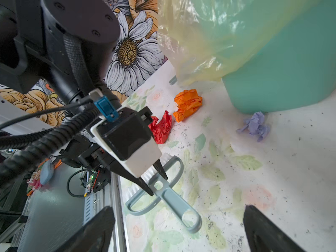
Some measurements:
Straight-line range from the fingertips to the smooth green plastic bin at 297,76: 256 millimeters.
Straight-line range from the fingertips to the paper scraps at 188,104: 350 millimeters.
